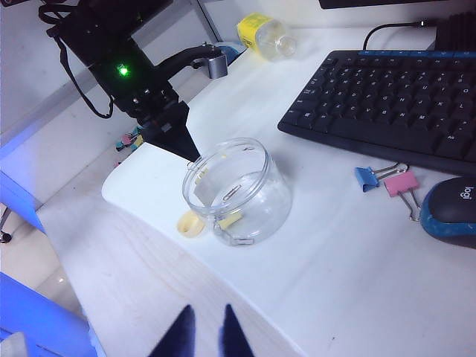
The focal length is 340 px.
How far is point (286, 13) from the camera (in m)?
0.654
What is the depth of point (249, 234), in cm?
35.5
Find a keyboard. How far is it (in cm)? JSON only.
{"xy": [396, 105], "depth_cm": 35.7}
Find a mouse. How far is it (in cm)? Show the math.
Location: (448, 207)
Endpoints: (448, 180), (448, 242)
Span in the image = 242 - 180 = 62 px
Real span ≈ 4.8 cm
Depth = focal length * real span / span in the image = 340 * 4.8 / 62 = 26.3 cm
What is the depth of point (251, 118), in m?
0.518
